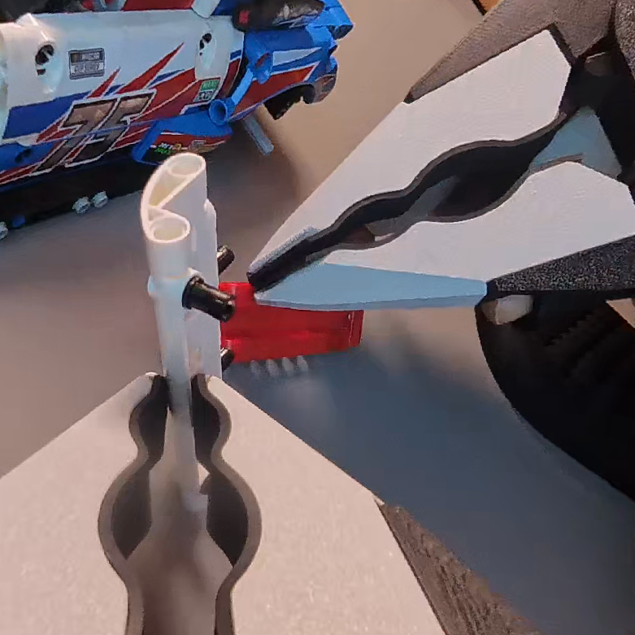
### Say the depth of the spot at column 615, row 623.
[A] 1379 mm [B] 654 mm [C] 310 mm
[C] 310 mm

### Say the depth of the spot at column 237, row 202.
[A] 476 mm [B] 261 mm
[B] 261 mm

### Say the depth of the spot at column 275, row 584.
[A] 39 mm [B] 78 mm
[B] 78 mm

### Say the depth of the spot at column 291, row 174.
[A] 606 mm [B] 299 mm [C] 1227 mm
[B] 299 mm

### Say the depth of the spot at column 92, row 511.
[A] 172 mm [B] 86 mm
[B] 86 mm

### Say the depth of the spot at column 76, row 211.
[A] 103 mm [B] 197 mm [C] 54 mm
[B] 197 mm

